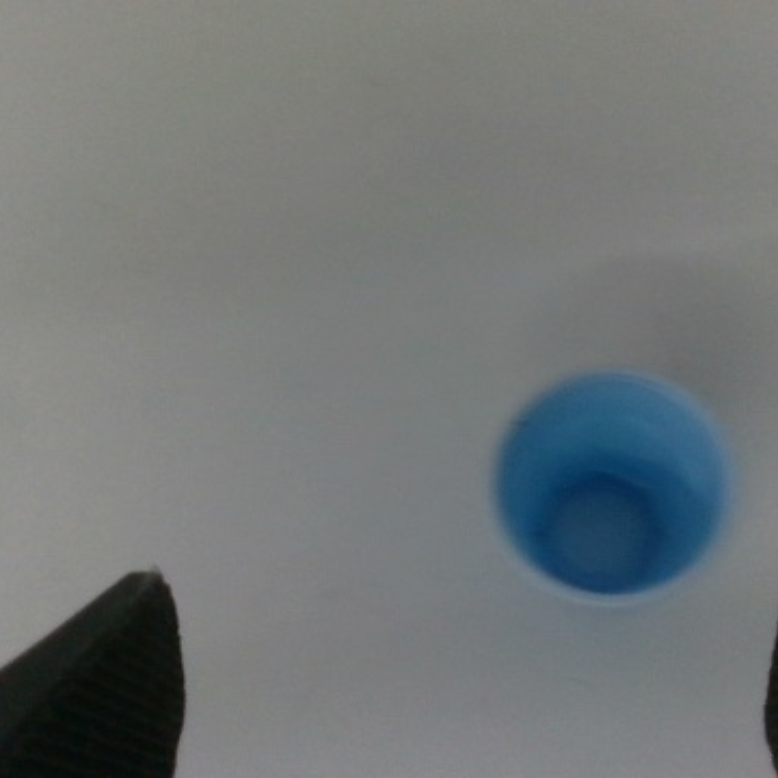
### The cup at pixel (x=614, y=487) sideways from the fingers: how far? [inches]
2.5 in right.

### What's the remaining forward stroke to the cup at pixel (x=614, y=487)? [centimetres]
22.0 cm.

